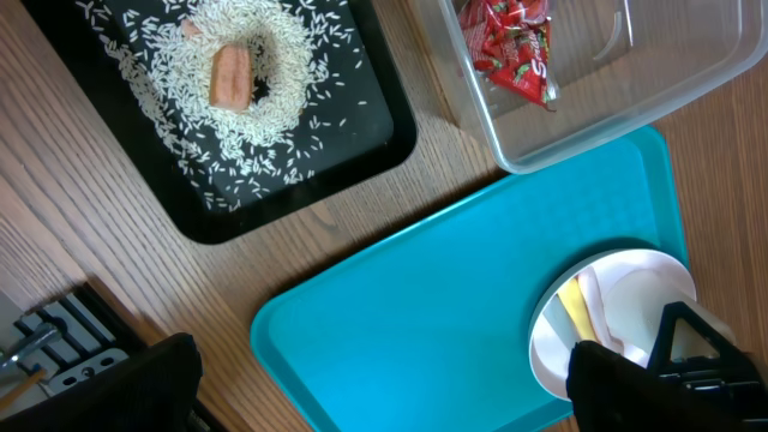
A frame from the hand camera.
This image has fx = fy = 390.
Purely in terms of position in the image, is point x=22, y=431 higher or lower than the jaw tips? lower
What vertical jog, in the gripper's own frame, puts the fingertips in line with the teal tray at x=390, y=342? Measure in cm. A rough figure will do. 21 cm down
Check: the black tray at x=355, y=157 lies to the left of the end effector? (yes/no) yes
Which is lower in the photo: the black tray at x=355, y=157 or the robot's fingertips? the robot's fingertips
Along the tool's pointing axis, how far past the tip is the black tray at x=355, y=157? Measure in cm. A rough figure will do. about 23 cm
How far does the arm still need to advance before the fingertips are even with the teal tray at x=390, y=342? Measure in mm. about 220 mm
